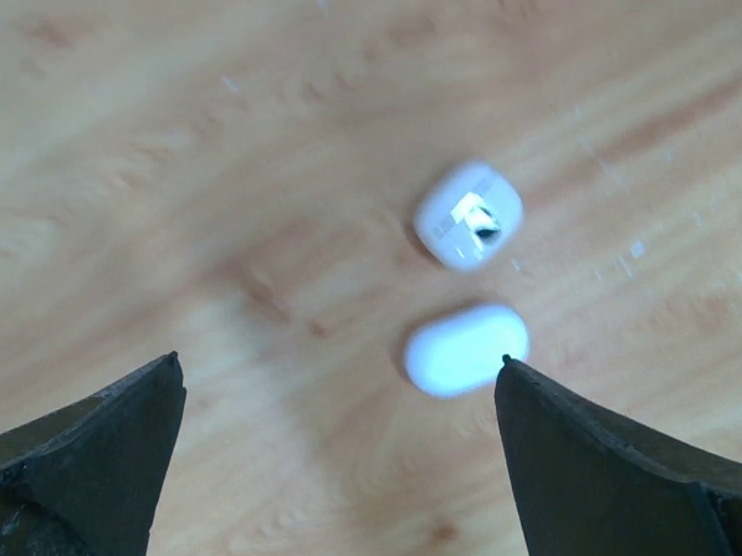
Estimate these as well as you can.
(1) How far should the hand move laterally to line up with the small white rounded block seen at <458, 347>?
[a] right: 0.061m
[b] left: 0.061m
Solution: a
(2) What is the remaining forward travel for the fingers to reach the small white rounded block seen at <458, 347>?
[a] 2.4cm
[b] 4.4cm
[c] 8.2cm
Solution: c
